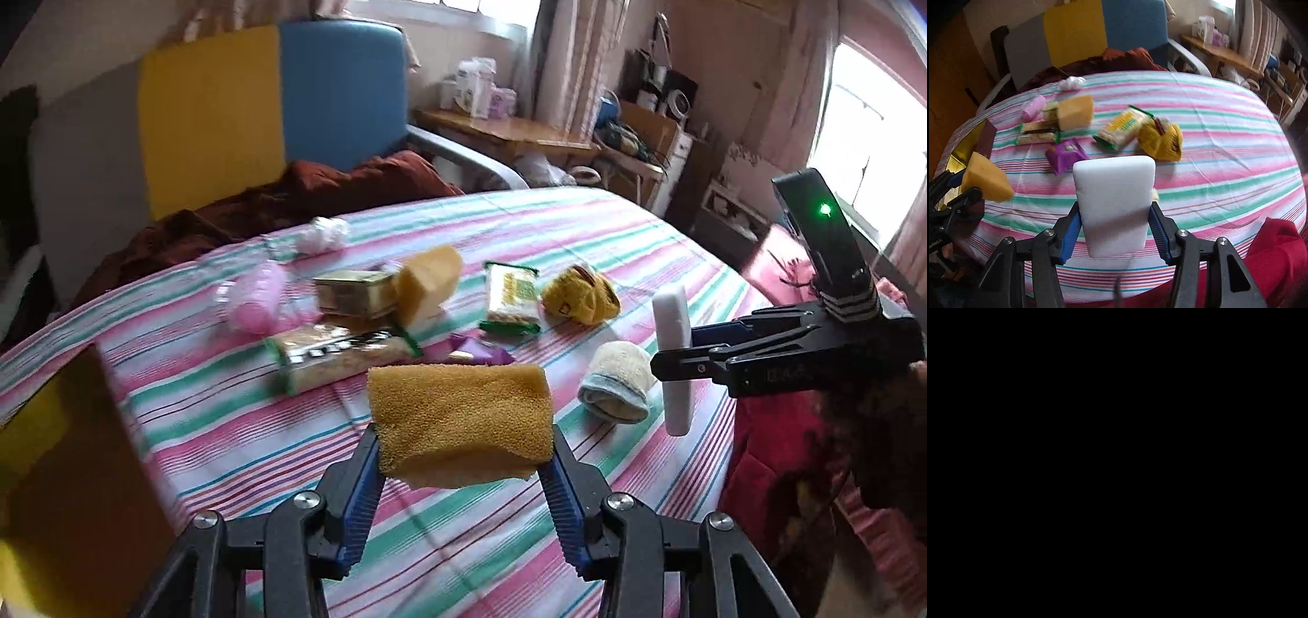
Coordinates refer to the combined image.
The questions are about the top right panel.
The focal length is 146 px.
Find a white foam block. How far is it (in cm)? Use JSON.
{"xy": [1115, 206], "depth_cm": 10.4}
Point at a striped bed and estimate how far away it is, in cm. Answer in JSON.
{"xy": [1225, 147], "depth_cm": 22.6}
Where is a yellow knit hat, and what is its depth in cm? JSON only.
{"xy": [1161, 140], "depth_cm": 20.0}
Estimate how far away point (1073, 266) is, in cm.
15.8
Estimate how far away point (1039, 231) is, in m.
0.183
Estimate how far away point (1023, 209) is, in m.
0.203
